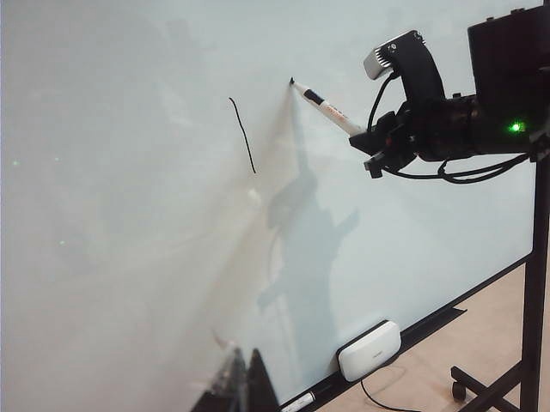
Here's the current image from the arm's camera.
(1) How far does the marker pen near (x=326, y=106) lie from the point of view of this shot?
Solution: about 49.1 cm
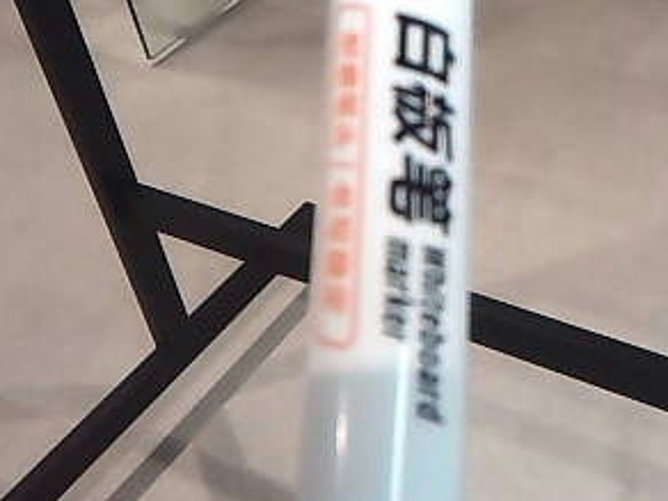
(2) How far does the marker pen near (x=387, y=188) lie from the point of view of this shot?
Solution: about 8.6 cm
